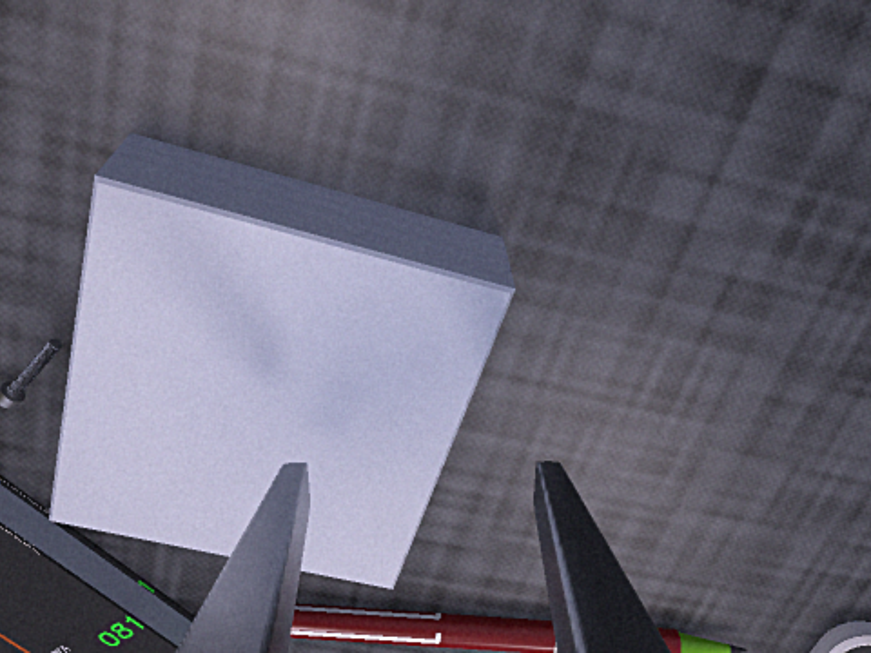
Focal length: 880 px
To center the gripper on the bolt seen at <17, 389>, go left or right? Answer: Left.
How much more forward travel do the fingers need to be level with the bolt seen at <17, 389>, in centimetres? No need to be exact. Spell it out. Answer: Four centimetres.
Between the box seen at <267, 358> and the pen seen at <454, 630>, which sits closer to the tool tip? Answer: The box.
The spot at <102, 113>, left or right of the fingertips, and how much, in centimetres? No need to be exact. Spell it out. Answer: Left six centimetres.
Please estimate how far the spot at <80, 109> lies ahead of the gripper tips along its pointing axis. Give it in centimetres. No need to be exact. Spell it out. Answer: Four centimetres.
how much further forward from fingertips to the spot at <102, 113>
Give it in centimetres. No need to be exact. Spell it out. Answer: Four centimetres.
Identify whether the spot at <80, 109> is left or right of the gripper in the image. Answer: Left.
